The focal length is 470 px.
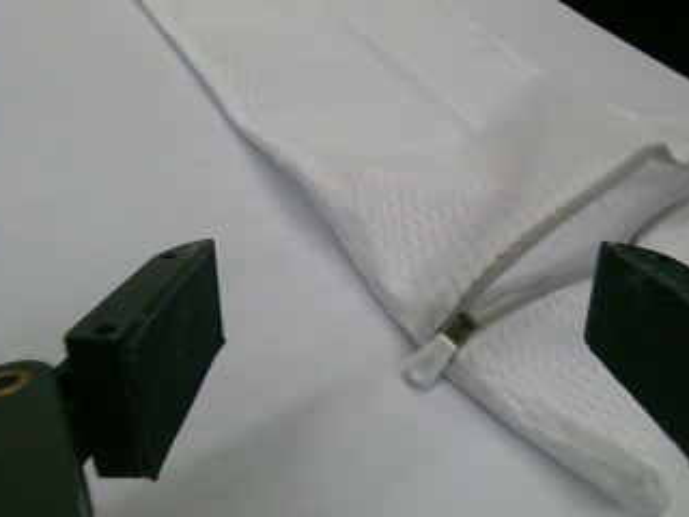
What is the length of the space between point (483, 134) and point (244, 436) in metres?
0.237

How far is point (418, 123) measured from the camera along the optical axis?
289 mm

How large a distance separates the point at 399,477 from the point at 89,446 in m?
0.099

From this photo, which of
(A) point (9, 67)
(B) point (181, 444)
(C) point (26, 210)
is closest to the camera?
(B) point (181, 444)

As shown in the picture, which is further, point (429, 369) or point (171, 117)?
point (171, 117)

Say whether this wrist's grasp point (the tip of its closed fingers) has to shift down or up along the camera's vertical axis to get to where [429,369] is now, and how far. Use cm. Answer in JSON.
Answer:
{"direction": "down", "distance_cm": 3.6}

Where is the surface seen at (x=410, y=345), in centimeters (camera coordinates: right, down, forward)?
(2.5, 3.3, 17.4)

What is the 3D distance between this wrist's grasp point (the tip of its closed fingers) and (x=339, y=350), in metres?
0.065

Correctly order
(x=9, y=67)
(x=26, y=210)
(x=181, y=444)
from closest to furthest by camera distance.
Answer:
(x=181, y=444)
(x=26, y=210)
(x=9, y=67)

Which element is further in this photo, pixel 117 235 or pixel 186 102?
pixel 186 102

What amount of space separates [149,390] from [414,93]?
0.287 metres

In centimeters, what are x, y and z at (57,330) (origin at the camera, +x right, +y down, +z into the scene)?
(-9.0, 2.3, 14.8)

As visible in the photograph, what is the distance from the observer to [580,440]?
0.491 ft

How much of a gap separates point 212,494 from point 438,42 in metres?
0.373

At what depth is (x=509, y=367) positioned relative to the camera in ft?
0.539

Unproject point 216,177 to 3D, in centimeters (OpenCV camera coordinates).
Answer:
(-5.7, -3.6, 21.1)

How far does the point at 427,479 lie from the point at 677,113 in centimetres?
44.9

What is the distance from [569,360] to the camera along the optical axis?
0.170 metres

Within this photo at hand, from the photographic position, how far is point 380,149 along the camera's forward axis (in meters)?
0.258

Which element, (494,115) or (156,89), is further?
(494,115)

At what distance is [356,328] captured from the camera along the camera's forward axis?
0.572 ft

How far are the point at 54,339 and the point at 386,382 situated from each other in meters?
0.107

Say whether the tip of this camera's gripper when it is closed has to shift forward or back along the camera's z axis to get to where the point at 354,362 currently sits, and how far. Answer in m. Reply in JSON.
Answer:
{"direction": "forward", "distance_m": 0.053}

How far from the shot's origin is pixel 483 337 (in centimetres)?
17.0

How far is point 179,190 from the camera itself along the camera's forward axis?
20.1cm

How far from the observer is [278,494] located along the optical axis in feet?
0.433

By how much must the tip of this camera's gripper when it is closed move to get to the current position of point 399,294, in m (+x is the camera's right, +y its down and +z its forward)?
(0.008, 0.011, 0.067)
